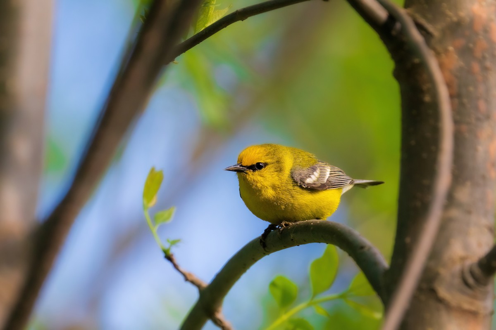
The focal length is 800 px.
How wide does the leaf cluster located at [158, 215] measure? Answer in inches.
0.8 inches
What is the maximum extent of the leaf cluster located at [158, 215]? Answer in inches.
2.4 inches
